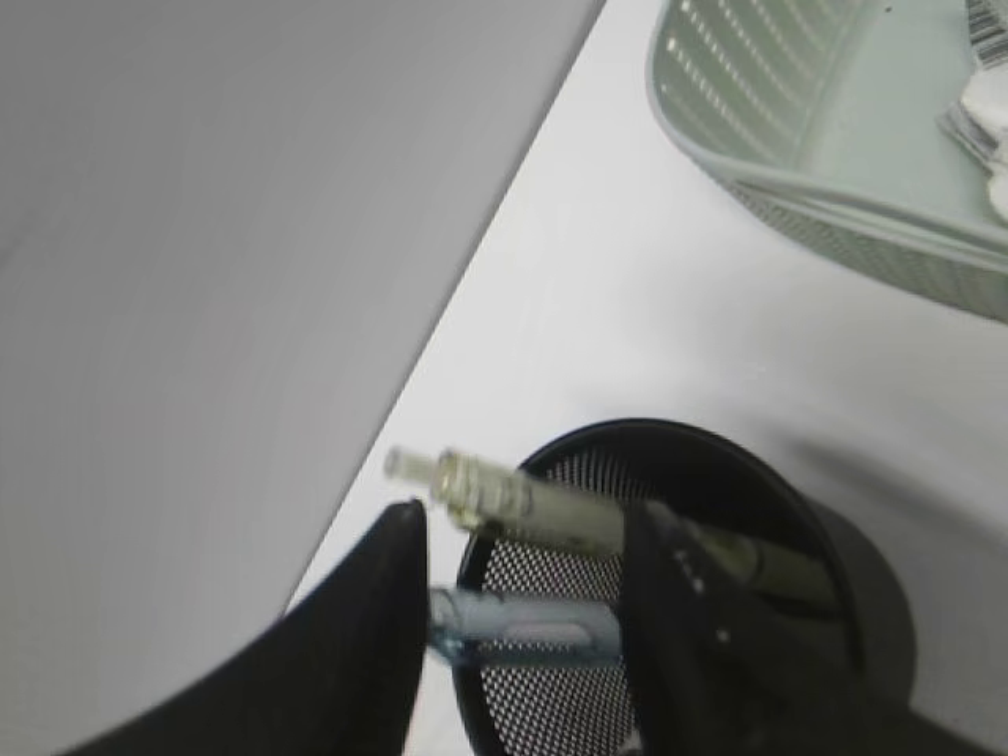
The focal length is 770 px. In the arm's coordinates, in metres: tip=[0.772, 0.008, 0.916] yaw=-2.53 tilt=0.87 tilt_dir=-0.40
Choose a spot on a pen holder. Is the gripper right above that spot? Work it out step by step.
Pen holder: pixel (520, 709)
Going straight down, the gripper lands at: (767, 603)
Error right in the image ~ -0.028 m
Error up in the image ~ -0.023 m
Image right, in the arm's axes = (cos(yaw), sin(yaw)) = (cos(-2.53), sin(-2.53)) = (-0.819, -0.574)
Image up, in the arm's axes = (-sin(yaw), cos(yaw)) = (0.574, -0.819)
Move = error right * image right + error up * image up = -0.028 * (-0.819, -0.574) + (-0.023) * (0.574, -0.819) = (0.010, 0.035) m
Goal = tip + move = (0.772, 0.008) + (0.010, 0.035) = (0.782, 0.043) m
Distance to move = sqrt(0.010**2 + 0.035**2) = 0.036 m
Lined up (within 0.02 m)? 0.036 >= 0.02, so no
